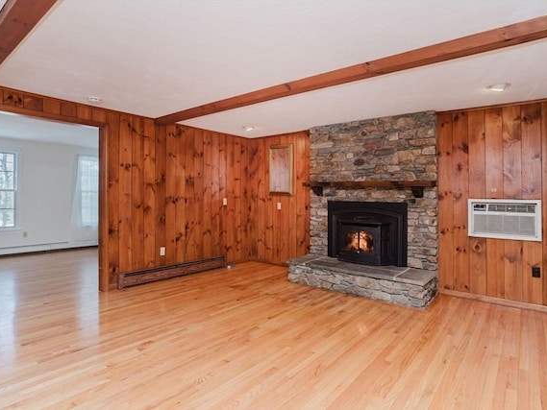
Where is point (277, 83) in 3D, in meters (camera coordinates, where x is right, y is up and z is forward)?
(0.03, 1.15, 3.05)

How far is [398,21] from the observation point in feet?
6.55

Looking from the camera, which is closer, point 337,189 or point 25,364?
point 25,364

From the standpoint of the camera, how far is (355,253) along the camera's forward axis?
4.51 metres

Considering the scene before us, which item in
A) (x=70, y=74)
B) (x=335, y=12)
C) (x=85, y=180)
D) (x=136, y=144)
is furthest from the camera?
(x=85, y=180)

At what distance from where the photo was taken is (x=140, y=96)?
3515mm

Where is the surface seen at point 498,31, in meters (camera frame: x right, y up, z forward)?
(1.42, 1.10, 2.09)

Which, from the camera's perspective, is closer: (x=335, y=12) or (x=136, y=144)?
(x=335, y=12)

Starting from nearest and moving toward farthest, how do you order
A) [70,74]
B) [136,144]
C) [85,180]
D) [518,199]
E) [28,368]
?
[28,368] < [70,74] < [518,199] < [136,144] < [85,180]

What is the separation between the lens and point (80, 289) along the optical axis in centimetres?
423

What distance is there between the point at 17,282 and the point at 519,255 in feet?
21.2

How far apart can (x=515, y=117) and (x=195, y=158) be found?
4.27 m

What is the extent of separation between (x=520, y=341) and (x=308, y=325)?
5.90 feet

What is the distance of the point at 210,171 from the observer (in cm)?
548

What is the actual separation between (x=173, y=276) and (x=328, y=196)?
2616mm

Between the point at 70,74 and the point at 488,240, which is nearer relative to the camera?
the point at 70,74

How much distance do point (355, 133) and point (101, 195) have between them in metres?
3.55

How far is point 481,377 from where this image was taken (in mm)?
2240

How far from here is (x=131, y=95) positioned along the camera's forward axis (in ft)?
11.4

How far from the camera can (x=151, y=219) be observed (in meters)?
4.63

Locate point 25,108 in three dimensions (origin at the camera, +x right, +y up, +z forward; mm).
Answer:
(-2639, 1033, 3392)

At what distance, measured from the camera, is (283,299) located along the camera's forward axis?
3.88 m

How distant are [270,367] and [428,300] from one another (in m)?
2.26
